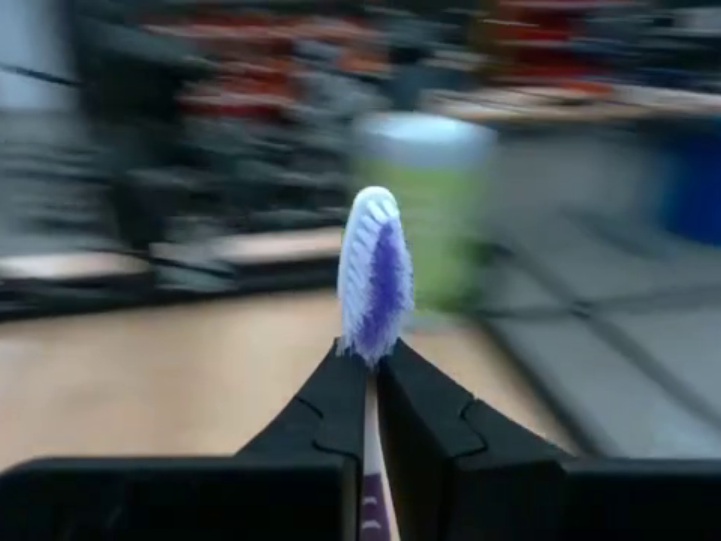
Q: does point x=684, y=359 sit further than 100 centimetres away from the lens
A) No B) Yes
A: B) Yes
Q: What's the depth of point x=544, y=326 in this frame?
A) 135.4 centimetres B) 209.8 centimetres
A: B) 209.8 centimetres
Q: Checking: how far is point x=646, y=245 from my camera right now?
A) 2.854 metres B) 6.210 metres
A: A) 2.854 metres
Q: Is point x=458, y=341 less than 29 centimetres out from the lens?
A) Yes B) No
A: B) No
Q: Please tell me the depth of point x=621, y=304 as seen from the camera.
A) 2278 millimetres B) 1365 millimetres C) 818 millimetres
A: A) 2278 millimetres
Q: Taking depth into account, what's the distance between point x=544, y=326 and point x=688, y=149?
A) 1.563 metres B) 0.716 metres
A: A) 1.563 metres
